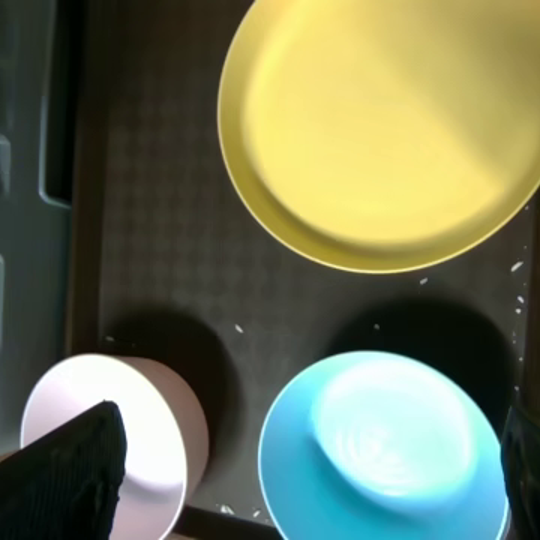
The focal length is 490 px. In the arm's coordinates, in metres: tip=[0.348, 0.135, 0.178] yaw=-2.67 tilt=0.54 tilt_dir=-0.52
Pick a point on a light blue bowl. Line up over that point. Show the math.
Light blue bowl: at (380, 464)
Going straight down, the gripper lands at: (412, 336)
Offset right in the image ≈ -0.018 m
Offset up in the image ≈ -0.073 m
Image right, in the arm's axes = (cos(yaw), sin(yaw)) = (cos(-2.67), sin(-2.67)) = (-0.891, -0.454)
Image up, in the arm's axes = (-sin(yaw), cos(yaw)) = (0.454, -0.891)
Move = offset right · image right + offset up · image up = -0.018 · (-0.891, -0.454) + (-0.073) · (0.454, -0.891) = (-0.017, 0.073) m
Target = tip + move = (0.348, 0.135) + (-0.017, 0.073) = (0.331, 0.208) m
Distance to move = √((-0.017)² + 0.073²) = 0.075 m
Lined up before moving (within 0.02 m)? 0.075 ≥ 0.02, so no
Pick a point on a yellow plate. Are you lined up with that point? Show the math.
Yellow plate: at (396, 98)
Going straight down, the gripper lands at: (412, 336)
Offset right in the image ≈ -0.009 m
Offset up in the image ≈ 0.132 m
Image right, in the arm's axes = (cos(yaw), sin(yaw)) = (cos(-2.67), sin(-2.67)) = (-0.891, -0.454)
Image up, in the arm's axes = (-sin(yaw), cos(yaw)) = (0.454, -0.891)
Move = offset right · image right + offset up · image up = -0.009 · (-0.891, -0.454) + 0.132 · (0.454, -0.891) = (0.068, -0.114) m
Target = tip + move = (0.348, 0.135) + (0.068, -0.114) = (0.416, 0.021) m
Distance to move = √(0.068² + (-0.114)²) = 0.133 m
Lined up (within 0.02 m)? 0.133 ≥ 0.02, so no
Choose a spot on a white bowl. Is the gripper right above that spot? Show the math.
White bowl: at (93, 380)
Going straight down, the gripper lands at: (412, 336)
Offset right in the image ≈ -0.193 m
Offset up in the image ≈ -0.033 m
Image right, in the arm's axes = (cos(yaw), sin(yaw)) = (cos(-2.67), sin(-2.67)) = (-0.891, -0.454)
Image up, in the arm's axes = (-sin(yaw), cos(yaw)) = (0.454, -0.891)
Move = offset right · image right + offset up · image up = -0.193 · (-0.891, -0.454) + (-0.033) · (0.454, -0.891) = (0.157, 0.117) m
Target = tip + move = (0.348, 0.135) + (0.157, 0.117) = (0.505, 0.252) m
Distance to move = √(0.157² + 0.117²) = 0.196 m
Lined up (within 0.02 m)? 0.196 ≥ 0.02, so no
